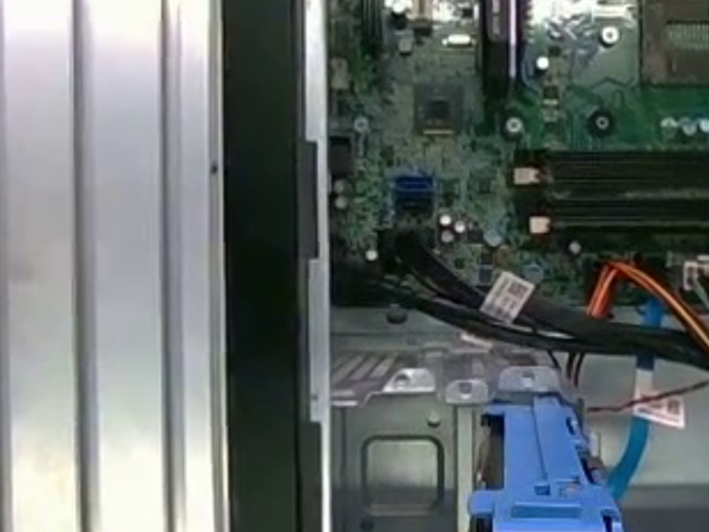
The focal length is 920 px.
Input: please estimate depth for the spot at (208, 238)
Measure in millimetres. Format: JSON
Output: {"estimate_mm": 429}
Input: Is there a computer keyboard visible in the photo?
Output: No, there is no keyboard.
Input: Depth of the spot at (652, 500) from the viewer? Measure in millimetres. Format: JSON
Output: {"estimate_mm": 405}
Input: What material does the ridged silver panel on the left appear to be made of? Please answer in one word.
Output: Metal
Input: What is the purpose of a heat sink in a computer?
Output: To draw heat away from components
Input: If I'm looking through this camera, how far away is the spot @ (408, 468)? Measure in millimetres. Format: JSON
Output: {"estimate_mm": 415}
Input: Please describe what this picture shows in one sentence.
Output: The picture shows the inside of an open computer case, with a green circuit board, several cables, a blue bracket-like part and a ridged silver panel on the left.
